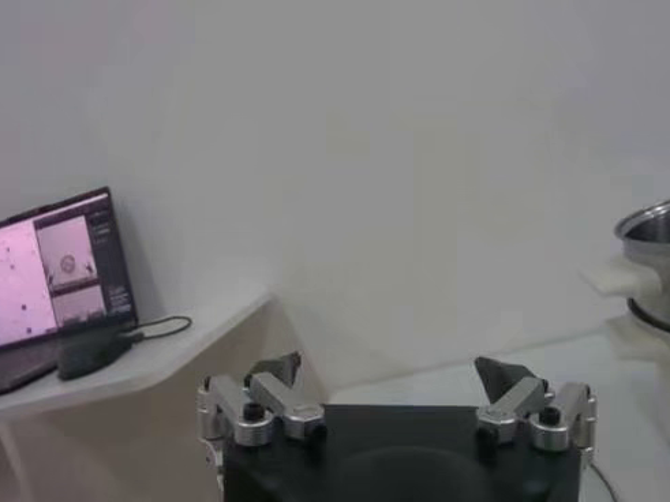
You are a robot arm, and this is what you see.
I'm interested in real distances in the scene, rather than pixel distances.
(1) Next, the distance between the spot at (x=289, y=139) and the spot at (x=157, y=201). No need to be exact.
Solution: Roughly 27 centimetres.
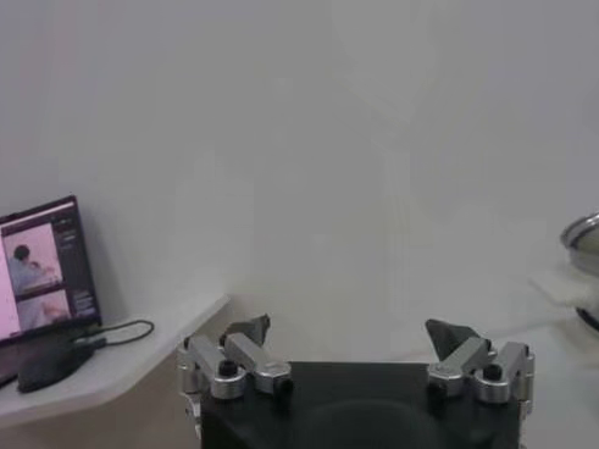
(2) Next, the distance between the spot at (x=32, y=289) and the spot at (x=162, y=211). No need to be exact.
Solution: Roughly 29 centimetres.
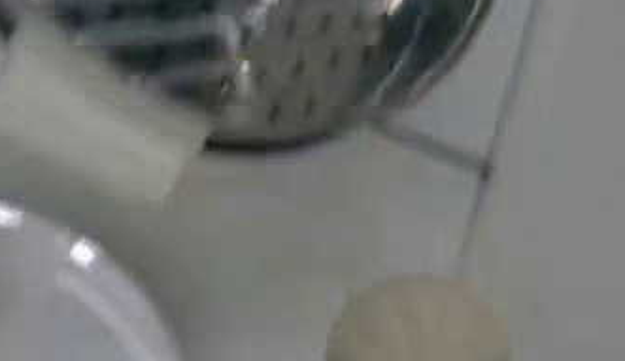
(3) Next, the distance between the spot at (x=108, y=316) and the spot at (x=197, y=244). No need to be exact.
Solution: Roughly 8 centimetres.
